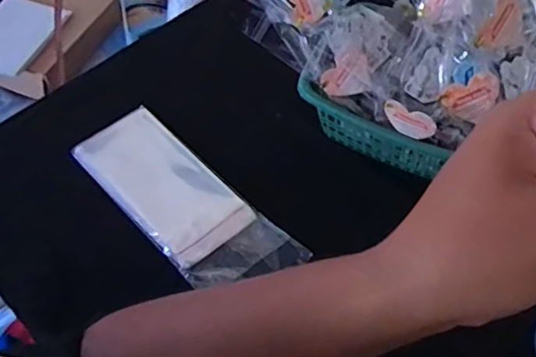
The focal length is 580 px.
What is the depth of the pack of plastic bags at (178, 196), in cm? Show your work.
Endpoints: (95, 132), (258, 275)
Physical size ≈ 19.1 cm
Size in the image = √((258 − 95)² + (275 − 132)²) = 217 px
Distance from the camera = focal length × physical size ÷ size in the image = 580 × 19.1 ÷ 217 = 51.1 cm
